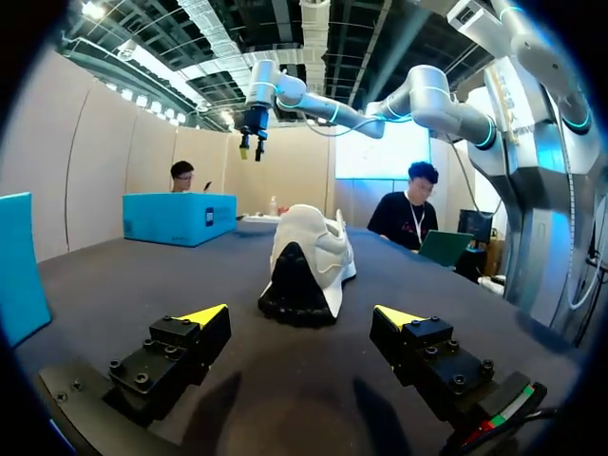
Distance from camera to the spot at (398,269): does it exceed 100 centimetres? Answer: No
